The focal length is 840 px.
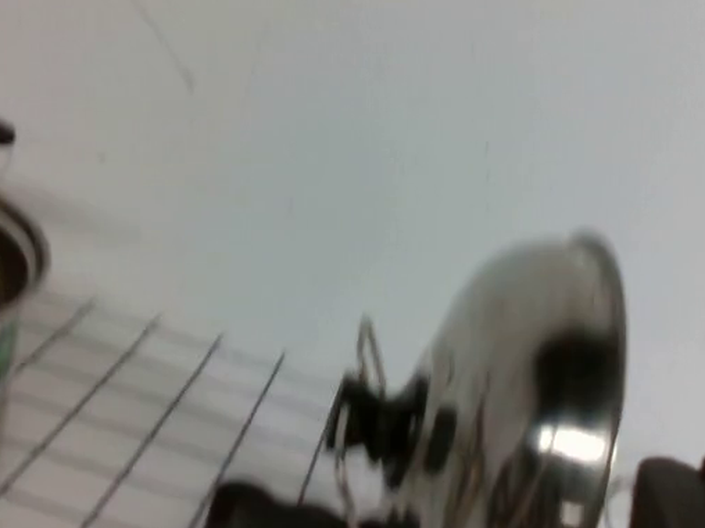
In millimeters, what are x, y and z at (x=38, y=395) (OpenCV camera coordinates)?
(-190, 80, 512)

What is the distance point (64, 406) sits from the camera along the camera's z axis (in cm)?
50.8

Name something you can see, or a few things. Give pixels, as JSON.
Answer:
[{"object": "shiny steel pot lid", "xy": [529, 399]}]

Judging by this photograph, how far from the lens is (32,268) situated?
0.39 metres

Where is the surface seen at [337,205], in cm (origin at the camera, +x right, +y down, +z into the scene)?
(-0.9, -3.8, 54.7)

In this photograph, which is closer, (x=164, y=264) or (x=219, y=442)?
(x=219, y=442)

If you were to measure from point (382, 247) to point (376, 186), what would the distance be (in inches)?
1.72

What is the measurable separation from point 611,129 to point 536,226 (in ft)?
0.24

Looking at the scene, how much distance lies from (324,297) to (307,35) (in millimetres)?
178

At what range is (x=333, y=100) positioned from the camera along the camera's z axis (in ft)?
1.69

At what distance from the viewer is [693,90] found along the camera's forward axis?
1.573 ft

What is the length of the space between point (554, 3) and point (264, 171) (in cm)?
20.1

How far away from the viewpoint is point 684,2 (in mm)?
460

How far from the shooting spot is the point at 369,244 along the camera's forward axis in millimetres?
557

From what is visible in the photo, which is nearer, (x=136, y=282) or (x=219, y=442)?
(x=219, y=442)

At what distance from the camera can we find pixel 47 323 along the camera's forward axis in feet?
1.91

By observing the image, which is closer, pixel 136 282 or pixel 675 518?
pixel 675 518

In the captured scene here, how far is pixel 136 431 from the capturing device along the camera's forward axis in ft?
1.66
